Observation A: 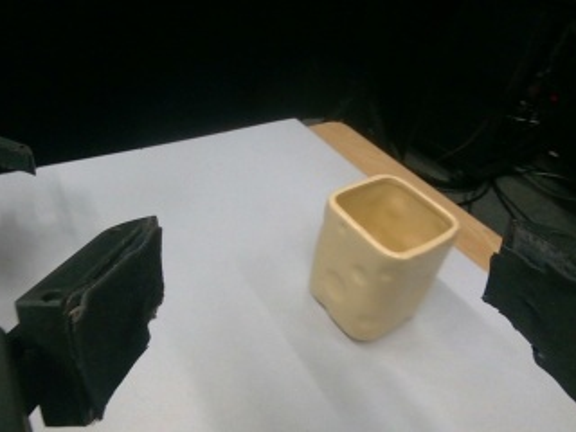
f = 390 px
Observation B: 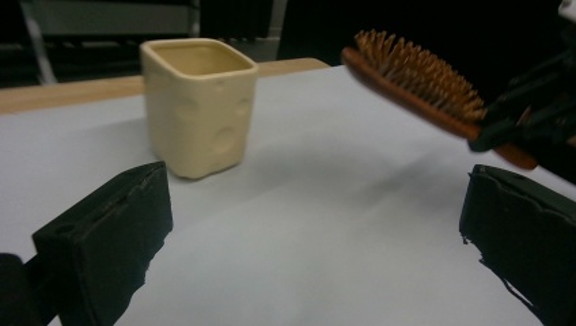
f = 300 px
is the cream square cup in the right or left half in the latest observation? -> left
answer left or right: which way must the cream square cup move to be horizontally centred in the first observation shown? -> left
